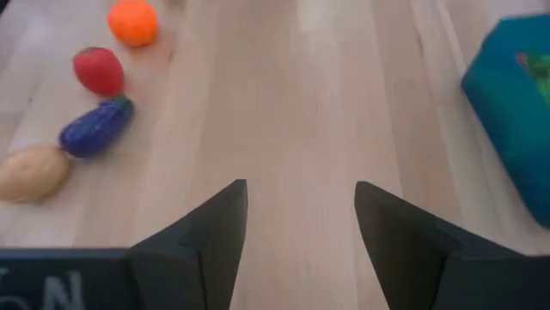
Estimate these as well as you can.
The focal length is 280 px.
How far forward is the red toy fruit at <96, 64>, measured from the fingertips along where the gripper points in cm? Around 18.3 centimeters.
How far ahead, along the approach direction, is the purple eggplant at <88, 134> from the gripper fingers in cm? Around 13.9 centimeters.
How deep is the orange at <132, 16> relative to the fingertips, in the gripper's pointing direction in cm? Around 23.8 centimeters.
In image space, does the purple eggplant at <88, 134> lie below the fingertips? No.
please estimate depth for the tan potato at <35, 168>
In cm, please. Around 22.8 centimeters.
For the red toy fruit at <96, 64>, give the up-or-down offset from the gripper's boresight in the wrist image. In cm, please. Up by 4.3 centimeters.
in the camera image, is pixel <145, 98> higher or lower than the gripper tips Higher.
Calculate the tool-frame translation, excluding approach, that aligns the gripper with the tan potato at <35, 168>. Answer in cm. Left by 20.7 centimeters, then down by 3.6 centimeters.
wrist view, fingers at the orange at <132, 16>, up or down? Up.
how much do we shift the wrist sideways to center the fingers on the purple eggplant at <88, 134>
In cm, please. Left by 17.4 centimeters.
